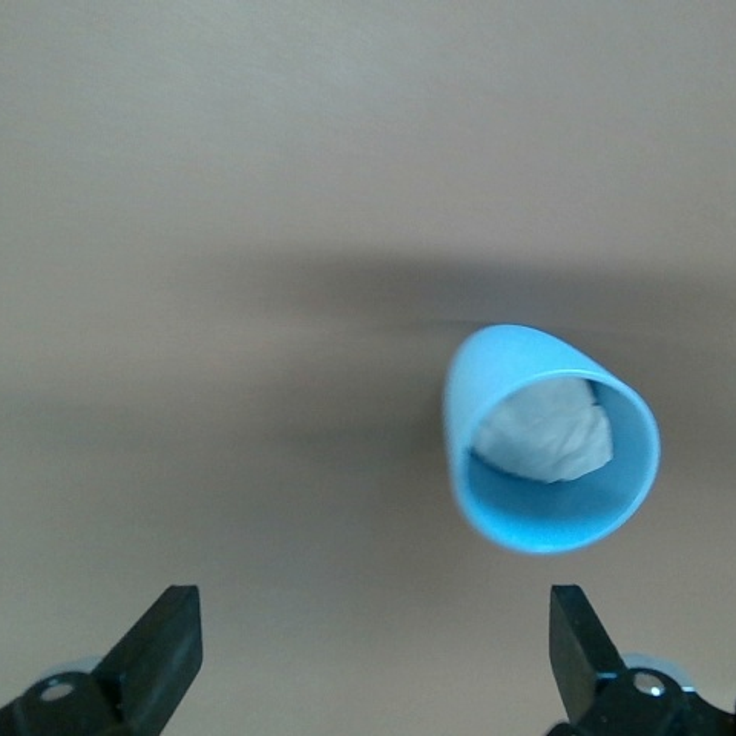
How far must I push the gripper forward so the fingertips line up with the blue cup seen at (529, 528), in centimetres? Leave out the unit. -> 8.3
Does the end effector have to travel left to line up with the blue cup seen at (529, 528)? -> nope
